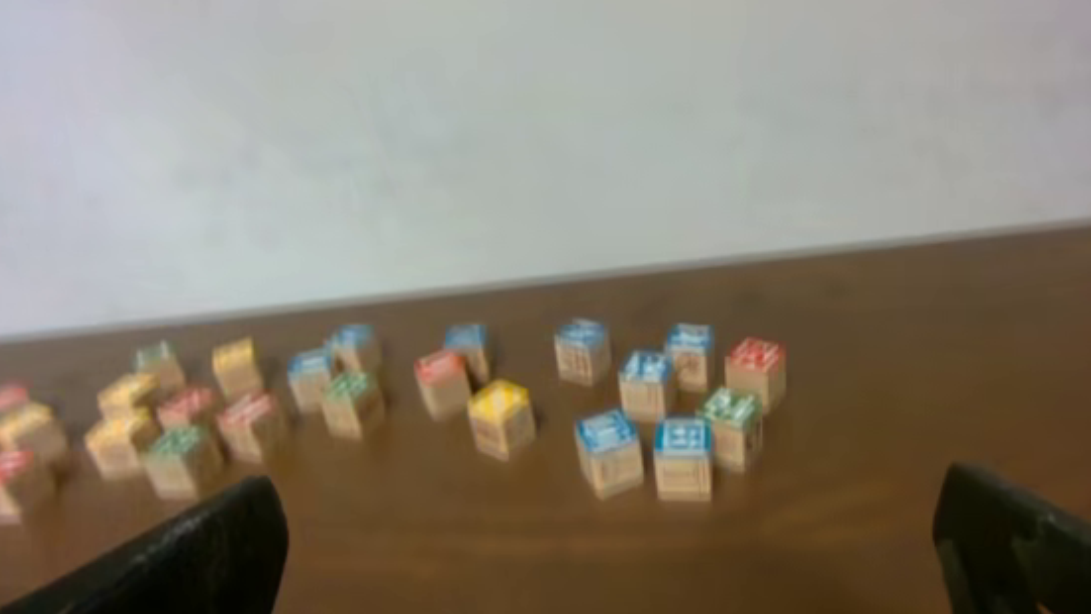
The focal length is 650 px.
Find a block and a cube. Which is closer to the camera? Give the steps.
Block: pixel (610, 456), depth ≈ 35.5 cm
Cube: pixel (499, 412), depth ≈ 39.8 cm
Depths: 35.5 < 39.8
Closer: block
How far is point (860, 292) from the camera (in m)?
0.53
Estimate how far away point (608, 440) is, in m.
0.36
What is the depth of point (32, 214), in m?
0.62
